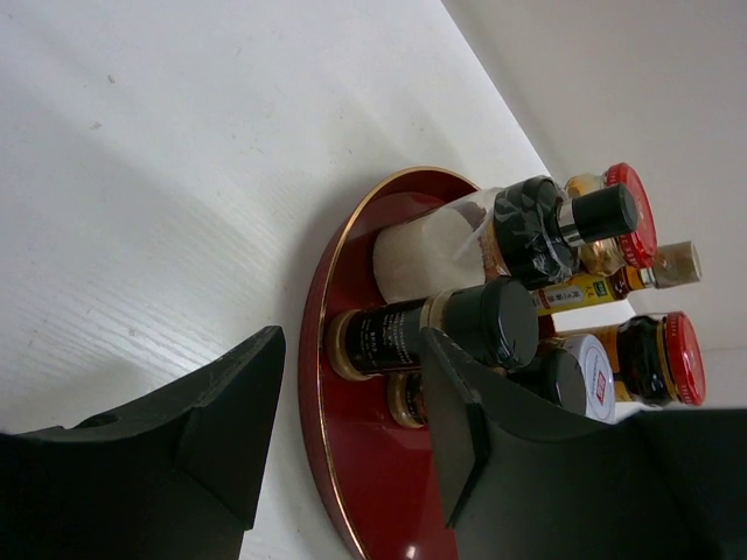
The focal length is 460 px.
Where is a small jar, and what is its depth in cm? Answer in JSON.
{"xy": [651, 349], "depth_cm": 30.4}
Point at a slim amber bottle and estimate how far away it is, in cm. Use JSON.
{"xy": [675, 267], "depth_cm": 29.3}
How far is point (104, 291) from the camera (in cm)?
17.7
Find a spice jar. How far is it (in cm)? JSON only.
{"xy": [522, 230], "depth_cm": 22.1}
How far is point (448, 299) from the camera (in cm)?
19.9
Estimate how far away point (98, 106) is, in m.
0.189
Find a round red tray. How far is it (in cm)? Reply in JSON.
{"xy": [371, 466], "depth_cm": 25.7}
